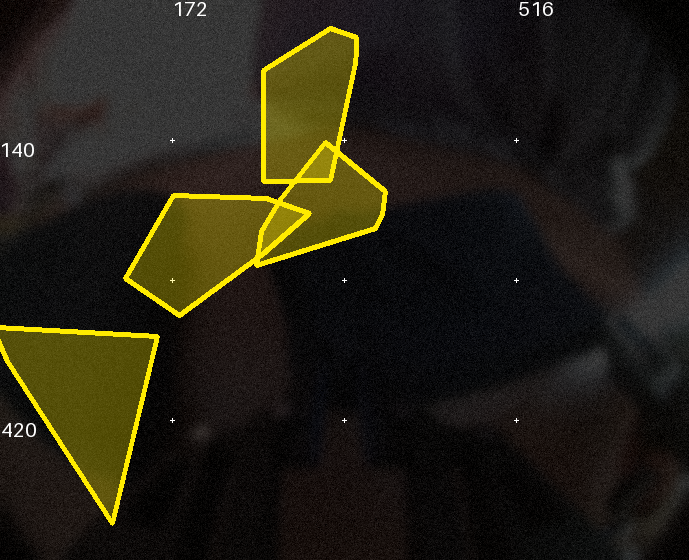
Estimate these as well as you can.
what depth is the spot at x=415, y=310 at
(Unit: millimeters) In this image, the depth of the spot at x=415, y=310 is roughly 127 millimeters.
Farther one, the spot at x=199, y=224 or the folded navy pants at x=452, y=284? Of the pair the spot at x=199, y=224 and the folded navy pants at x=452, y=284, the one farther out is the spot at x=199, y=224.
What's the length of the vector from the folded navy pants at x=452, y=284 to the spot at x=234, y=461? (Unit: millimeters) A straight line from the folded navy pants at x=452, y=284 to the spot at x=234, y=461 would be 128 millimeters long.
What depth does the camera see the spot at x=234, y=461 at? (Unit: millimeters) The spot at x=234, y=461 is at a depth of 60 millimeters.
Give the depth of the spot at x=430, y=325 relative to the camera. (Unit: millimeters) The spot at x=430, y=325 is at a depth of 128 millimeters.
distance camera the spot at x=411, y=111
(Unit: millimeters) The spot at x=411, y=111 sits 333 millimeters from the camera.
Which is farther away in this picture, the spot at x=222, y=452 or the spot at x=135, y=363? Of the spot at x=222, y=452 and the spot at x=135, y=363, the one with the larger depth is the spot at x=135, y=363.
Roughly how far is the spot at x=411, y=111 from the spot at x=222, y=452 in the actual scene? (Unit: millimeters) The distance from the spot at x=411, y=111 to the spot at x=222, y=452 is 451 millimeters.
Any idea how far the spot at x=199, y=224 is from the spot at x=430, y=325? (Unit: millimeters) In the real scene, the spot at x=199, y=224 and the spot at x=430, y=325 are separated by 218 millimeters, point to point.
